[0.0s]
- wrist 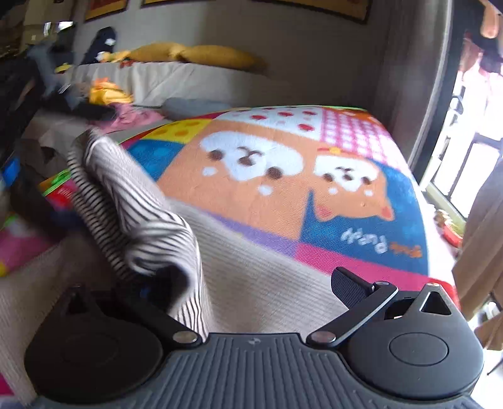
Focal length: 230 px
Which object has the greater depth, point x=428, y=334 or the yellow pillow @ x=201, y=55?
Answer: The yellow pillow @ x=201, y=55, it's more distant.
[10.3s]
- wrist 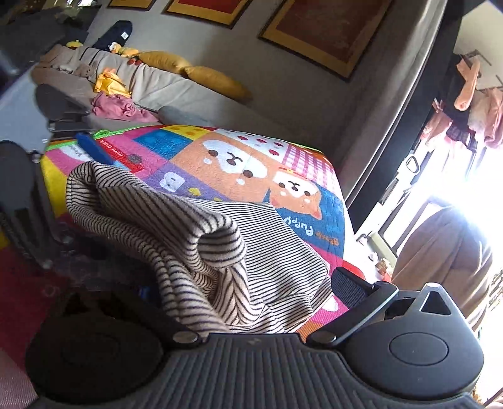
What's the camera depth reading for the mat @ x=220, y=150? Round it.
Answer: 52 cm, roughly.
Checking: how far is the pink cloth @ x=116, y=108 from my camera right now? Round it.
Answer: The pink cloth @ x=116, y=108 sits about 83 cm away.
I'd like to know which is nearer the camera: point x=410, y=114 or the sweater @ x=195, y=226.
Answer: Should be the sweater @ x=195, y=226.
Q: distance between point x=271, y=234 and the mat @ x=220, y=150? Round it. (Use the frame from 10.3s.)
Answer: Roughly 28 cm in a straight line.
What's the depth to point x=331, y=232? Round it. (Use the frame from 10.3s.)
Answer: It's roughly 49 cm from the lens.
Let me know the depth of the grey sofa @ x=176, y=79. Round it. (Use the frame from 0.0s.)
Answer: It's 110 cm away.
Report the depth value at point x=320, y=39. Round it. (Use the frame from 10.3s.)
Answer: That's 122 cm.
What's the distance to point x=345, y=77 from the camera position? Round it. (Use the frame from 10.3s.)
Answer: I'd estimate 128 cm.
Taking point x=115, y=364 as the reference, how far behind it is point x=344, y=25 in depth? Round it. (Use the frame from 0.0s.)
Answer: Roughly 87 cm farther from the camera.
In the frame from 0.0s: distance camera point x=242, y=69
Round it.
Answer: I'd say 106 cm.
